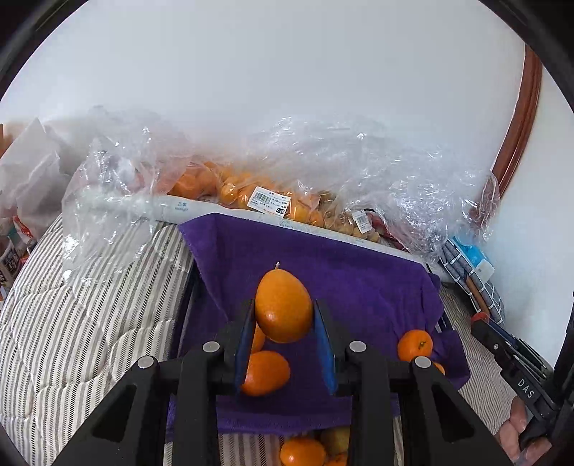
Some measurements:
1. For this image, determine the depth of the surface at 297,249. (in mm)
Roughly 267 mm
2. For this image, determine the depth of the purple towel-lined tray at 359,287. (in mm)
Roughly 270 mm
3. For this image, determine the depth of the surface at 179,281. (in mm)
Roughly 207 mm
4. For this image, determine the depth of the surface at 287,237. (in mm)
Roughly 262 mm
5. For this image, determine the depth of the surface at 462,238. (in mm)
Roughly 302 mm
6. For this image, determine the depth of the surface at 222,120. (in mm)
Roughly 307 mm
